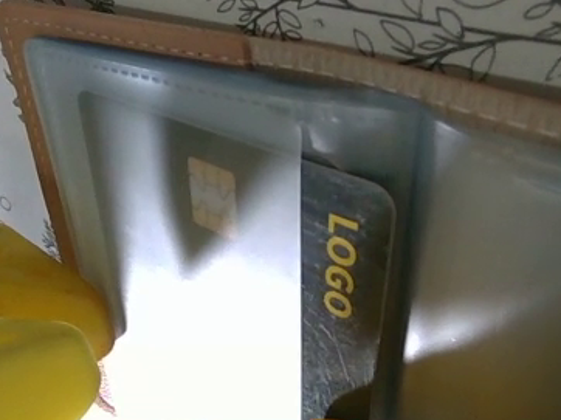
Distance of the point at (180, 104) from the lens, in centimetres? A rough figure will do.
9 centimetres.
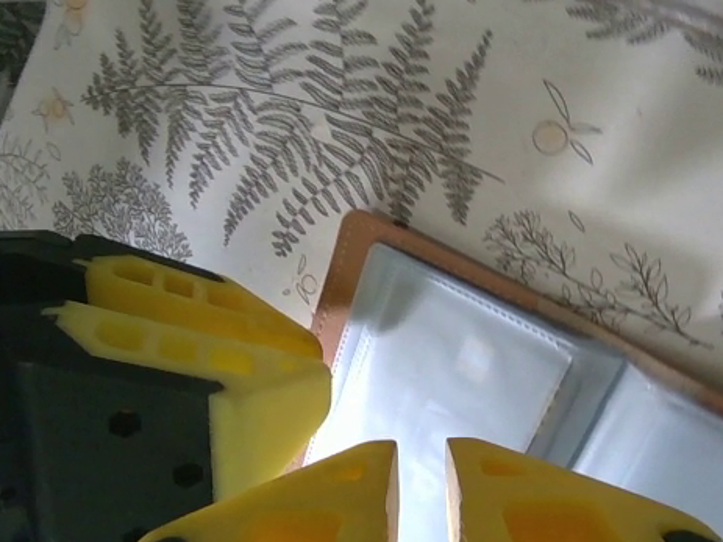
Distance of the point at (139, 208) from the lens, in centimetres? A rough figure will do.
23 centimetres.
